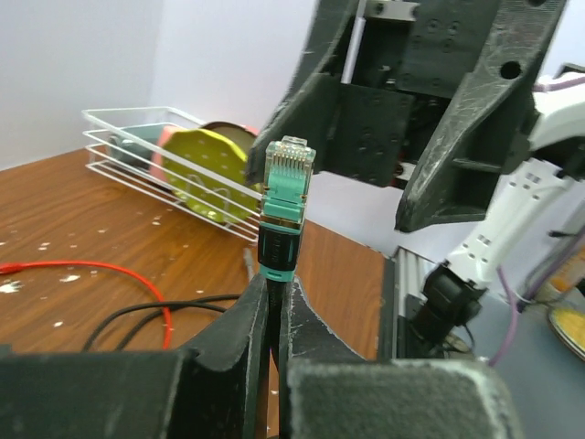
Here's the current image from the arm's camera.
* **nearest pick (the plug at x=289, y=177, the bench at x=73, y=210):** The plug.
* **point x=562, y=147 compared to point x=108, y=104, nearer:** Point x=562, y=147.
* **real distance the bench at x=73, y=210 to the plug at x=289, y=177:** 24.1 inches.
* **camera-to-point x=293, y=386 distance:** 1.2 inches.
